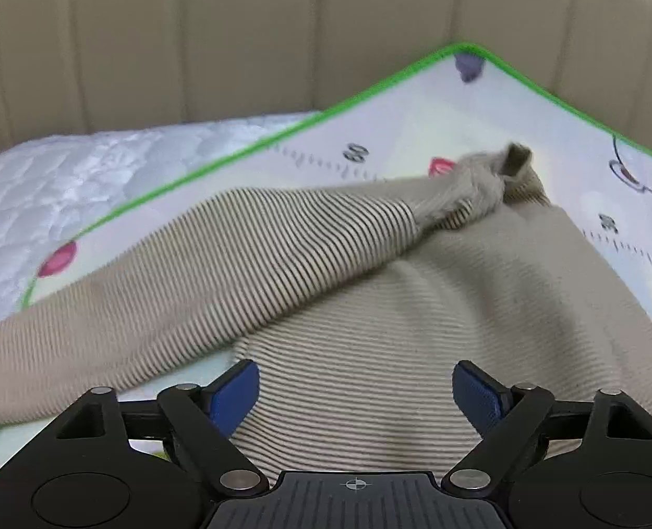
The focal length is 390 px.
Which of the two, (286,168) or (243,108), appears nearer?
(286,168)

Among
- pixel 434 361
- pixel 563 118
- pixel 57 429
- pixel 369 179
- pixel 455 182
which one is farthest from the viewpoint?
pixel 563 118

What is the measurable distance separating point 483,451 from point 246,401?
0.080 metres

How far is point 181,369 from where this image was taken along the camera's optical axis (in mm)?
192

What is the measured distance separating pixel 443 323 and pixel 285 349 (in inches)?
3.40

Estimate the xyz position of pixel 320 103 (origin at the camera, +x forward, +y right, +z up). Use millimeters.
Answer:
(489, -11, 220)

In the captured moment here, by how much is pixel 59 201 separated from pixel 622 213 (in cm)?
62.6

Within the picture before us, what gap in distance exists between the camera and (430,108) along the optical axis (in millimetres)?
435

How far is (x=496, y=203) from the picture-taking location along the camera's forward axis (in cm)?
25.9

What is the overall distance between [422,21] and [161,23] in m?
0.342

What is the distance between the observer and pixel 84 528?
4.1 cm

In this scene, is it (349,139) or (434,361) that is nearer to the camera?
(434,361)

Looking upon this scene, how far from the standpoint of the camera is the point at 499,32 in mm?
410

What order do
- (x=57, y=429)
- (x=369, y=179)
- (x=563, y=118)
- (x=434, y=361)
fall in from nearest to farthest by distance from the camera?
(x=57, y=429), (x=434, y=361), (x=369, y=179), (x=563, y=118)

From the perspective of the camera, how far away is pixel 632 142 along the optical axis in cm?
45.0

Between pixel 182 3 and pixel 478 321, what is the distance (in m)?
0.492

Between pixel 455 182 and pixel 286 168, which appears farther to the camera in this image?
pixel 286 168

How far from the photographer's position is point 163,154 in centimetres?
40.4

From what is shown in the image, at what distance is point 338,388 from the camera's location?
6.90 inches

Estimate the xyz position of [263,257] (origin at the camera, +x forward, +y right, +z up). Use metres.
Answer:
(0.208, -0.035, 0.004)

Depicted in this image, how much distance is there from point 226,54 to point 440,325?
437 mm

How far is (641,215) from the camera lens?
1.104 ft

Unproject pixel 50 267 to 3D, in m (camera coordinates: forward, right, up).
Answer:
(0.264, -0.236, -0.001)
